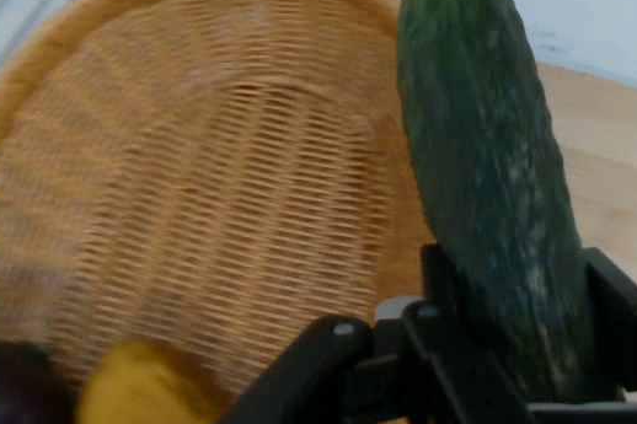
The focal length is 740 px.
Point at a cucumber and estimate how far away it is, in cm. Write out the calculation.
Pixel: (485, 153)
Edges: (419, 195), (563, 160)
Size in pixels = √((563 − 419)² + (195 − 160)²) = 148 px
Actual size ≈ 3.2 cm
Depth = focal length × actual size ÷ size in pixels = 740 × 3.2 ÷ 148 = 16.0 cm
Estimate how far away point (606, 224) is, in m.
0.39
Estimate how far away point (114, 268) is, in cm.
40.9
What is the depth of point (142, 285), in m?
0.40
